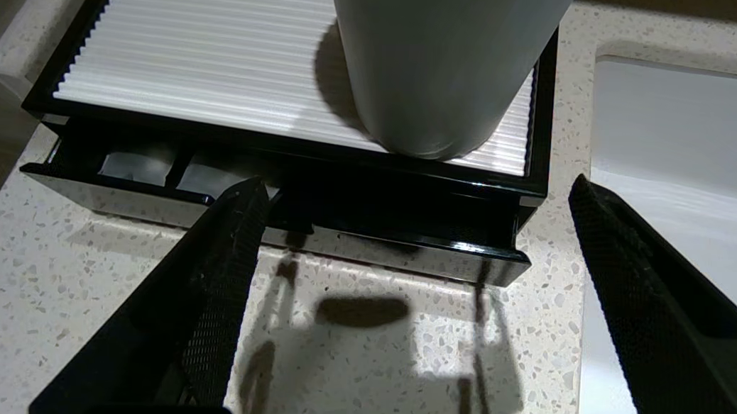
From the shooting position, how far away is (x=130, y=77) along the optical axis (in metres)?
0.20

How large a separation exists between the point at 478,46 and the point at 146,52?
15.5 centimetres

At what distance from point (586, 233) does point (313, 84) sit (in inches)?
4.79

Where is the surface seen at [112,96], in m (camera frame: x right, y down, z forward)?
(-0.106, -0.046, 0.195)

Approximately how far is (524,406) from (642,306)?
127mm

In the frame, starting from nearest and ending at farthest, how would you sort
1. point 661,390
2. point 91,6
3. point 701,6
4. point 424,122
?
point 661,390 → point 424,122 → point 91,6 → point 701,6

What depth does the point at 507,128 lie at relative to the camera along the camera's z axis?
0.588ft

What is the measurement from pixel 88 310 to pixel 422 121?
190mm

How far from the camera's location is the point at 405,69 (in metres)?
0.13

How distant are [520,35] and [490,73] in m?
0.01

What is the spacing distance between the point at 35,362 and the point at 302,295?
0.13 metres

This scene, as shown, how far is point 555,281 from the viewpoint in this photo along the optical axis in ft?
0.73

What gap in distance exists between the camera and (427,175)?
0.565 feet

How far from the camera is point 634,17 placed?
28.6 cm

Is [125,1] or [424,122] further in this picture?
[125,1]

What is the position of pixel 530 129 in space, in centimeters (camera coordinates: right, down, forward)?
(6.3, -3.0, 17.7)

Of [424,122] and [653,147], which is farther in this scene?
[653,147]

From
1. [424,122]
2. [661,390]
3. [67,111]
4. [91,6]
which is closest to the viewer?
[661,390]

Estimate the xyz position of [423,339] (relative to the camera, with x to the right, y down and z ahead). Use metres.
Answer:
(0.026, 0.062, 0.215)

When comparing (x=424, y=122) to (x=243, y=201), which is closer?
(x=243, y=201)

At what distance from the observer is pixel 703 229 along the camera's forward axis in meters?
0.37

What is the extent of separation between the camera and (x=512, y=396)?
0.20 meters

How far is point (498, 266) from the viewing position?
17.9 centimetres
